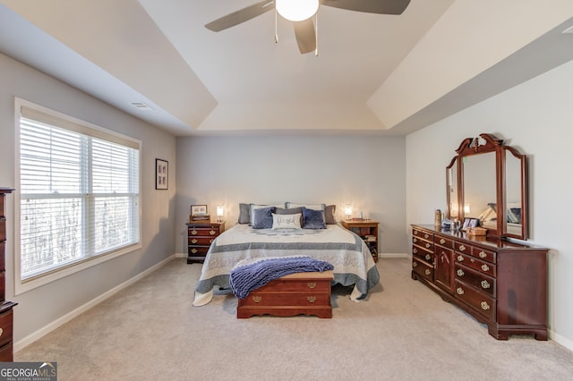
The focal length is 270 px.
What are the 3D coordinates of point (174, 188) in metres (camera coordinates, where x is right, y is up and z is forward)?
(-2.25, 0.04, 5.31)

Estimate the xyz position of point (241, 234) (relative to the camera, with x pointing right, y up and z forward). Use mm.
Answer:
(-638, -625, 3744)

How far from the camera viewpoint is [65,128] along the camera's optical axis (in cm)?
272

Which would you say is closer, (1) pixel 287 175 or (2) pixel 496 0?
(2) pixel 496 0

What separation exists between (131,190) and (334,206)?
3476 millimetres

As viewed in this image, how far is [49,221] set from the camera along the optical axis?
2.54 m

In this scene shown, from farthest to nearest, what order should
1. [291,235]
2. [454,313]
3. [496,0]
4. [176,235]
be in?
[176,235]
[291,235]
[454,313]
[496,0]

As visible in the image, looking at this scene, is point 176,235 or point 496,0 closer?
point 496,0

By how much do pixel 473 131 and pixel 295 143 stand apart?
2973 mm

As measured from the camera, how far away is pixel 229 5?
2.19 metres

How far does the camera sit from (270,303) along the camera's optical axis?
9.07 ft

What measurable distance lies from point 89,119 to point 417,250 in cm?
454

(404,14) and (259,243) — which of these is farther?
(259,243)

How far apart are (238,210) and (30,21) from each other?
4.02 m

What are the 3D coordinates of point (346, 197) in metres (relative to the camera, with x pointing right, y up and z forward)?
(1.20, -0.14, 5.35)

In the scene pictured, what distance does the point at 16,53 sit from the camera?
6.86 ft

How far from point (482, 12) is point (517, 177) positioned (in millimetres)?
1620

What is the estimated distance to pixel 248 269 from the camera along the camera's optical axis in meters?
2.83

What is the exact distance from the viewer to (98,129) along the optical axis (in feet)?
10.4

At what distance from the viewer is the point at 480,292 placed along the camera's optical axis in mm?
2564

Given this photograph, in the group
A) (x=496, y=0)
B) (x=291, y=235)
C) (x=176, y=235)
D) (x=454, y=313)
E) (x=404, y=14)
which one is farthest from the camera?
(x=176, y=235)

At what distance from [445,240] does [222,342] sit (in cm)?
269

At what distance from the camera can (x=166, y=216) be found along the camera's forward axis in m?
5.01
